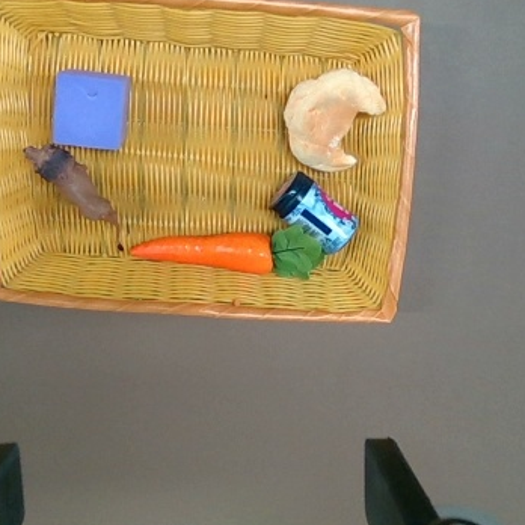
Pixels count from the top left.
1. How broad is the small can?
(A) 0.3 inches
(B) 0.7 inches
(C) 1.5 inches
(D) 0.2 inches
C
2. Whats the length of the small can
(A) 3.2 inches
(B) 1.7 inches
A
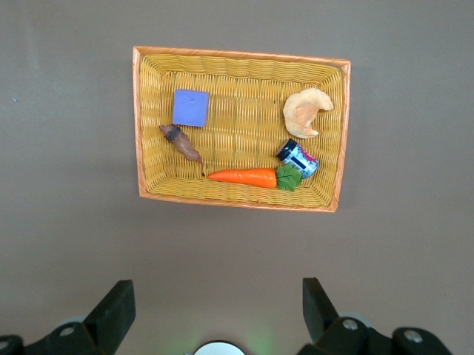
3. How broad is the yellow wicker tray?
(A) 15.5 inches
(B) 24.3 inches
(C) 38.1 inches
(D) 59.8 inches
A
